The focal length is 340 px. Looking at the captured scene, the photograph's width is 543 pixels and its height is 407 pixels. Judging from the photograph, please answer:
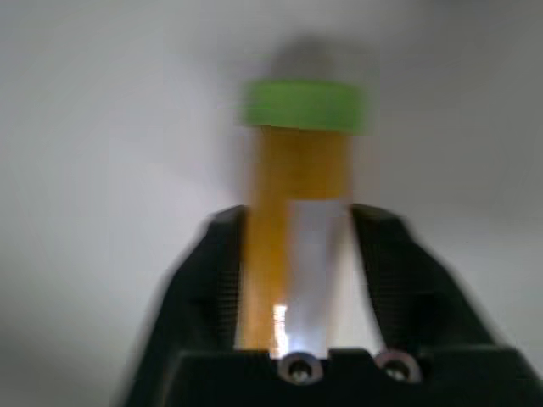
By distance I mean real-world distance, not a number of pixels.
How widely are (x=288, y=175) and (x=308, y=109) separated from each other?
2.1cm

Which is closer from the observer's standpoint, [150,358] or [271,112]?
[150,358]

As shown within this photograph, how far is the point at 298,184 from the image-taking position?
103 mm

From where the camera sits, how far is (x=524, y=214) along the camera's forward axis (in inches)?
4.38

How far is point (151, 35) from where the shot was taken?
0.11 meters

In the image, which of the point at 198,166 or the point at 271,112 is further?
the point at 198,166

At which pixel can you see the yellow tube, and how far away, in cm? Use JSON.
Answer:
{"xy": [297, 230], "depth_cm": 10.5}

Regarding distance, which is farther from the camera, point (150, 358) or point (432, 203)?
point (432, 203)

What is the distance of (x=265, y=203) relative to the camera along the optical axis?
106mm

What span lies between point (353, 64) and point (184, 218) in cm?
7.9

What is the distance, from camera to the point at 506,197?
0.364ft

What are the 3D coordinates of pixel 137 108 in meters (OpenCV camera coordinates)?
(-0.047, -0.033, 0.120)

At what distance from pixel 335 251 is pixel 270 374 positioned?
0.191 ft

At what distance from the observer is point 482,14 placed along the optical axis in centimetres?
10.1

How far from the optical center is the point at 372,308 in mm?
95

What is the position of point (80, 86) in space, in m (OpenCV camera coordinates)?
(-0.069, -0.042, 0.121)

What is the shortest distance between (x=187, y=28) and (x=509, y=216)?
0.12 m

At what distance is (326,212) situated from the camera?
0.339ft
